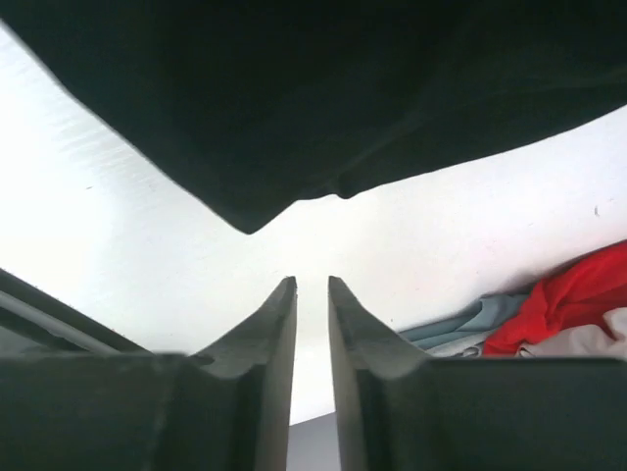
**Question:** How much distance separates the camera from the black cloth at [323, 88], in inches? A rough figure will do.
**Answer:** 5

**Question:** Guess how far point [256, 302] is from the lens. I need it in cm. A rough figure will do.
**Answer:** 27

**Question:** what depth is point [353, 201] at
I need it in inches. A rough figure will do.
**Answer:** 8

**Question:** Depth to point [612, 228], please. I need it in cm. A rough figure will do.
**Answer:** 30

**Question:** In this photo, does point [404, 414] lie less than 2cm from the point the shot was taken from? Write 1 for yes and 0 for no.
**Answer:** 0

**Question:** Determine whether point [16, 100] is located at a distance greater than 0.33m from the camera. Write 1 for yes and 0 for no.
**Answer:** 0

